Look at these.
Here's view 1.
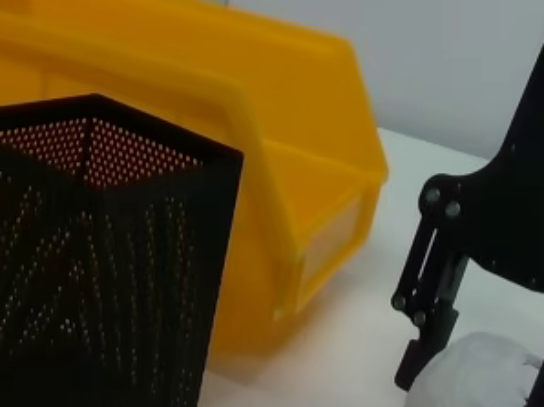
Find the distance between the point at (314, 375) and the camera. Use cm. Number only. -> 47.3
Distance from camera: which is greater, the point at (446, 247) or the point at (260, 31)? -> point at (260, 31)
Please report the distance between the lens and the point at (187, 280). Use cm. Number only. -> 36.9
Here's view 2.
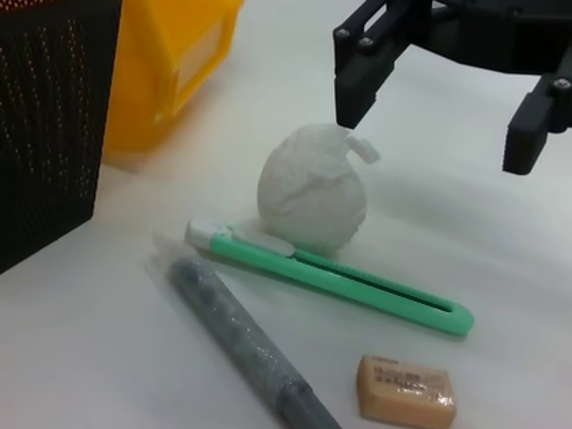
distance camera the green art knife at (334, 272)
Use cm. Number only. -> 36.7
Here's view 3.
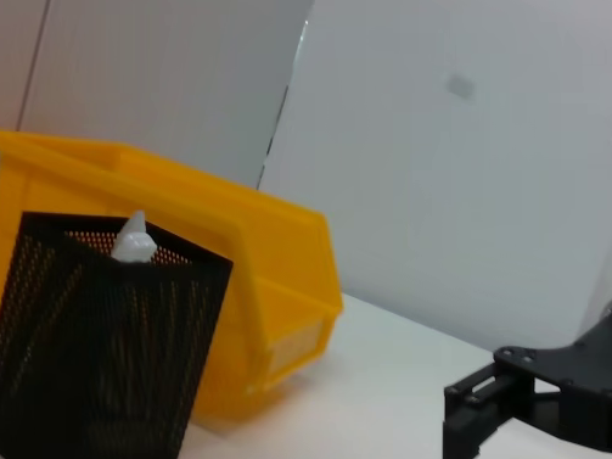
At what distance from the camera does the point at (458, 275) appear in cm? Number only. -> 83.5
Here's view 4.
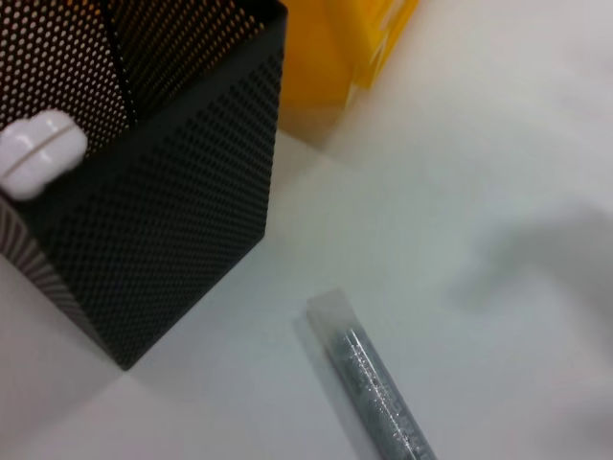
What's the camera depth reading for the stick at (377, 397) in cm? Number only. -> 19.7
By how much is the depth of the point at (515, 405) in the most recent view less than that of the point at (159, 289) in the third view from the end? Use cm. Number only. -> 12.9
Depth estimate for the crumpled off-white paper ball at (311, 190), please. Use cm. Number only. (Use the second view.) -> 35.6
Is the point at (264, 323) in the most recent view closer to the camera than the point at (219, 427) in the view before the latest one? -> yes
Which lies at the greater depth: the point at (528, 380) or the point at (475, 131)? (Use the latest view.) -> point at (475, 131)
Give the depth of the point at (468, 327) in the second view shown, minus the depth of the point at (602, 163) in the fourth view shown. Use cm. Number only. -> 9.5
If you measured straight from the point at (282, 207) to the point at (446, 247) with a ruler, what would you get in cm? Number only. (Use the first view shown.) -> 7.2
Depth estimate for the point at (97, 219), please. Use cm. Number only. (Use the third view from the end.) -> 36.9
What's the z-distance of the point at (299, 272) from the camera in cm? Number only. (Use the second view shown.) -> 35.8
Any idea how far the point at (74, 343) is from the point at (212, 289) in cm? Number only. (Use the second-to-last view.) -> 6.6
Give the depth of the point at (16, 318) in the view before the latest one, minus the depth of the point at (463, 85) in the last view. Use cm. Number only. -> 6.0
